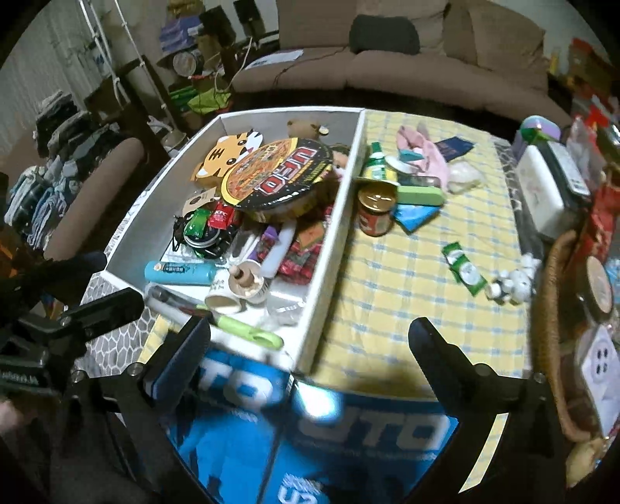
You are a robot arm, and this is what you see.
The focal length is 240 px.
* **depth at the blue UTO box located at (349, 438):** 16.2 centimeters.
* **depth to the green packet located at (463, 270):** 27.5 centimeters.
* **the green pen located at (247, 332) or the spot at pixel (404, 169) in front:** The green pen located at (247, 332).
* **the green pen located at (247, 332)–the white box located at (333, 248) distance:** 14.5 centimeters.
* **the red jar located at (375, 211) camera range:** 29.4 centimeters.
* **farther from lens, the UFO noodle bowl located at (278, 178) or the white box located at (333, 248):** The UFO noodle bowl.
